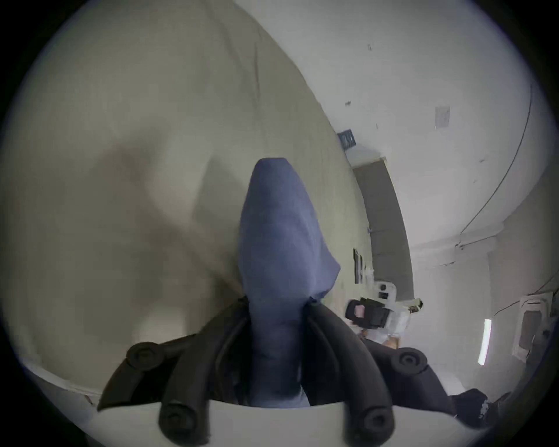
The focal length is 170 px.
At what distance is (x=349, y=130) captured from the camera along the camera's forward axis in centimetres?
107.0

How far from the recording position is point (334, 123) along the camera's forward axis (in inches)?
40.55

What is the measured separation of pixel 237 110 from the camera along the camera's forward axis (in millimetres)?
165

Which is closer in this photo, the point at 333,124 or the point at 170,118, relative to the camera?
the point at 170,118

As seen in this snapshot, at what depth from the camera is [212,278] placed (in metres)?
0.113

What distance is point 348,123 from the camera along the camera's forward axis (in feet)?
3.327

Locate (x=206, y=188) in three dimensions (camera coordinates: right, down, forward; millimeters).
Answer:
(-58, -28, 122)

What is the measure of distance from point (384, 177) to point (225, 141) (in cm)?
136.8

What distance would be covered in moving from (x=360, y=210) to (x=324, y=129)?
56.1cm

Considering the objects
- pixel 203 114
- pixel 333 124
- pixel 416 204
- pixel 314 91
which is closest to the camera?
pixel 203 114

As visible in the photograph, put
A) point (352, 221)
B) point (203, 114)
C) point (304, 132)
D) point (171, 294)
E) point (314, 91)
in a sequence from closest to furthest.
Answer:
point (171, 294)
point (203, 114)
point (304, 132)
point (352, 221)
point (314, 91)

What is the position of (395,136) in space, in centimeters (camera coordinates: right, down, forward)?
(95.7, -72.2, 101.9)

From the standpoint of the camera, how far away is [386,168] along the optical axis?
1152 millimetres

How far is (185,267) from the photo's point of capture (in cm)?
9.7

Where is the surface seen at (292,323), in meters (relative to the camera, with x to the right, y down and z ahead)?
(0.007, 0.054, 0.079)

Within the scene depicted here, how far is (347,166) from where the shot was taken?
1.038 m

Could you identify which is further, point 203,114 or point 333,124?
point 333,124

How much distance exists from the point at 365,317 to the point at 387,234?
966mm

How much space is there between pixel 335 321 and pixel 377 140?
4.906 ft

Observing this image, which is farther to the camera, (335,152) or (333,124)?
(333,124)

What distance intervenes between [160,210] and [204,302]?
2.80 inches

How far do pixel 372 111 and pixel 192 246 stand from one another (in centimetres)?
133.4

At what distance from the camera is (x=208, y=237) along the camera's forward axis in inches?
4.62
